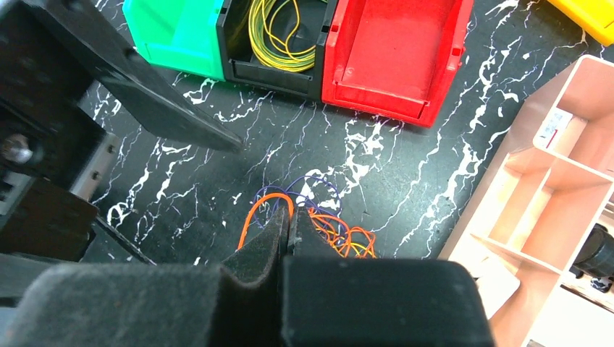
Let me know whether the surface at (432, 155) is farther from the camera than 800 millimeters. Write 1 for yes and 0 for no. 0
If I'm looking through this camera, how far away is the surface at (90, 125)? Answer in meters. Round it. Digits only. 0.19
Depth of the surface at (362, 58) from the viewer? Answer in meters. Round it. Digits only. 0.37
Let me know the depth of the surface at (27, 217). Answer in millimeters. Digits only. 153
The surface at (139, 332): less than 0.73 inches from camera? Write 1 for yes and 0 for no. 0
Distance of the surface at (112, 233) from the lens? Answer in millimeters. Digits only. 416
